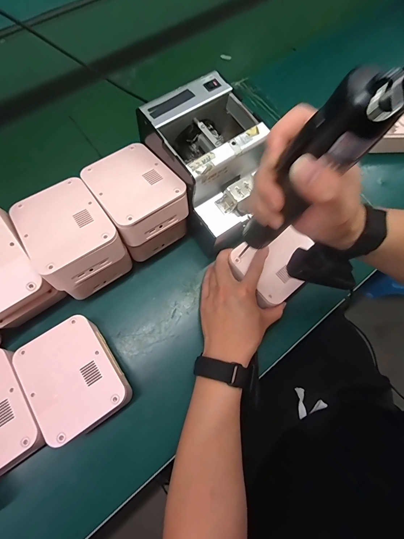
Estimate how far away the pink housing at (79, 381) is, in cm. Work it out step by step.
Opposite edges: (43, 333), (95, 426)
Real span ≈ 13.8 cm
Span in the image = √((95 - 43)² + (426 - 333)²) = 107 px
Focal length ≈ 290 px
Distance = focal length · real span / span in the image = 290 · 13.8 / 107 = 37.4 cm
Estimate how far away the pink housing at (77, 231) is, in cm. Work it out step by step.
Opposite edges: (40, 191), (99, 290)
Real span ≈ 14.2 cm
Span in the image = √((99 - 40)² + (290 - 191)²) = 115 px
Distance = focal length · real span / span in the image = 290 · 14.2 / 115 = 35.8 cm
